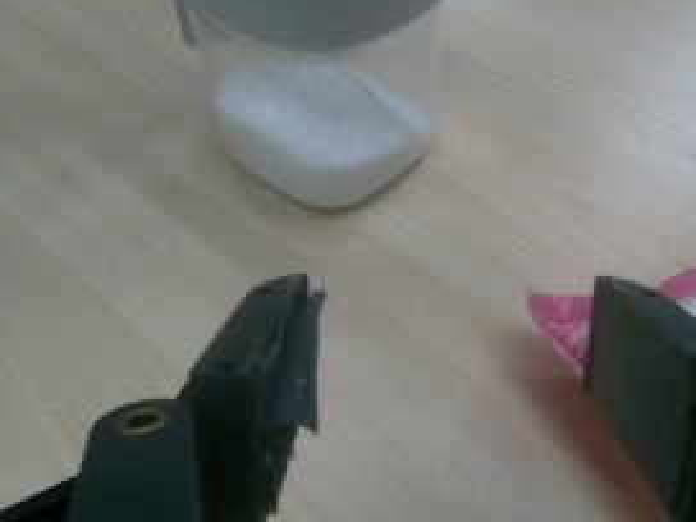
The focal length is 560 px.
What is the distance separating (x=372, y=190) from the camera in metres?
0.215

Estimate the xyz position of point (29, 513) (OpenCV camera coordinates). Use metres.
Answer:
(-0.035, 0.028, 0.064)

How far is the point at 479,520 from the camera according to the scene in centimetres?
14.3

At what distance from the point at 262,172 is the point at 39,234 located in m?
0.086

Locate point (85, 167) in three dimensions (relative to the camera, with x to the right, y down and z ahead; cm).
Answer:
(-10.7, -3.8, 24.0)

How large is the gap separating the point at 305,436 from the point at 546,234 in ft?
0.374

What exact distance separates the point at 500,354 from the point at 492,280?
0.097 feet

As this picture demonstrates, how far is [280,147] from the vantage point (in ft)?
0.662

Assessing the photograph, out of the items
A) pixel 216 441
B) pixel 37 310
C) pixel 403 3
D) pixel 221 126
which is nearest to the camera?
pixel 216 441

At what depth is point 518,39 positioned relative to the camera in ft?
0.940

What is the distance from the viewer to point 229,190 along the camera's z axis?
8.92 inches

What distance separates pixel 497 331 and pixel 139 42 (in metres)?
0.239

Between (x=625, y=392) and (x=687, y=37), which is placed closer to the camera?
(x=625, y=392)

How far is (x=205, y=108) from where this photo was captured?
0.262 meters

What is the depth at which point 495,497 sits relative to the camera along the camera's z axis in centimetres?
14.6

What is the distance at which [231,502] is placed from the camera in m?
0.073

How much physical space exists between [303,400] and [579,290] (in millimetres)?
136

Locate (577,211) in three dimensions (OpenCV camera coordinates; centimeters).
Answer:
(8.9, -2.0, 21.0)

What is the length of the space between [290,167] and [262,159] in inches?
0.49

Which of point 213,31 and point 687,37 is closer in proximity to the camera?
point 213,31

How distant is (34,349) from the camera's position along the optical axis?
0.186m

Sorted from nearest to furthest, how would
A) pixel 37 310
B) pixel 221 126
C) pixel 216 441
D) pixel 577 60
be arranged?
pixel 216 441, pixel 37 310, pixel 221 126, pixel 577 60
